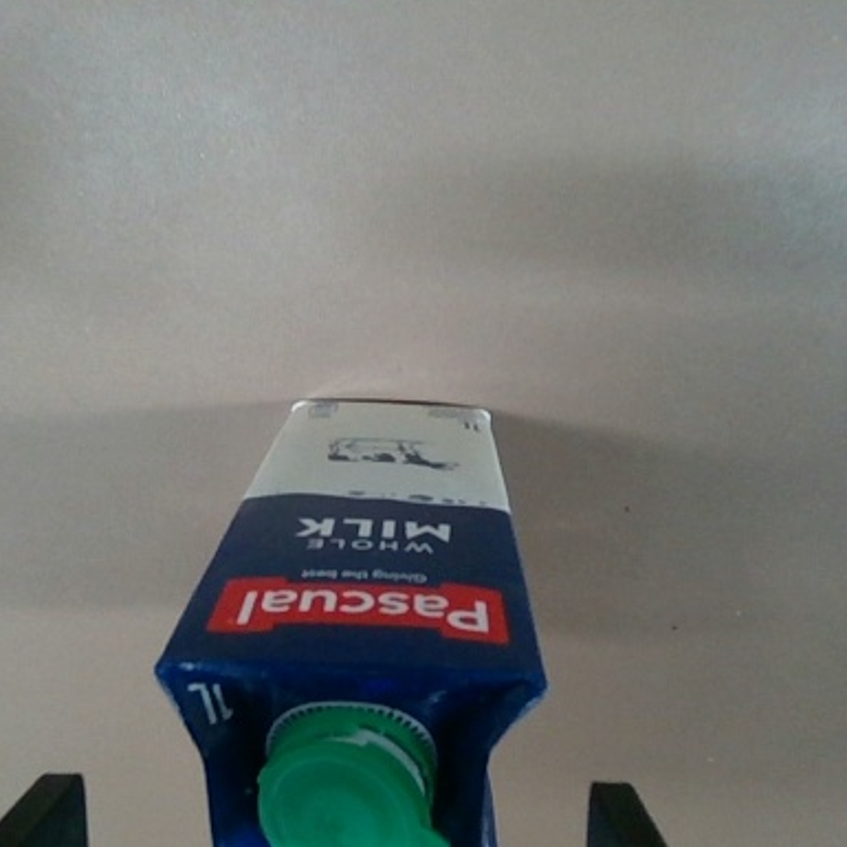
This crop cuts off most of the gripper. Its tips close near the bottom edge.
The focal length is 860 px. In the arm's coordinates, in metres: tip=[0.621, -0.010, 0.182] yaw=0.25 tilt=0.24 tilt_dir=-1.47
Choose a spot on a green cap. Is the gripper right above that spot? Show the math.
Green cap: at (353, 801)
Where the gripper would land: (338, 829)
Offset right in the image ≈ 0.005 m
Offset up in the image ≈ 0.024 m
Image right, in the arm's axes = (cos(yaw), sin(yaw)) = (cos(0.25), sin(0.25)) = (0.969, 0.247)
Image up, in the arm's axes = (-sin(yaw), cos(yaw)) = (-0.247, 0.969)
Move = offset right * image right + offset up * image up = 0.005 * (0.969, 0.247) + 0.024 * (-0.247, 0.969) = (-0.001, 0.024) m
Goal = tip + move = (0.621, -0.010) + (-0.001, 0.024) = (0.620, 0.014) m
Length of the move = sqrt((-0.001)^2 + 0.024^2) = 0.024 m
Lined up (within 0.02 m)? 0.024 >= 0.02, so no
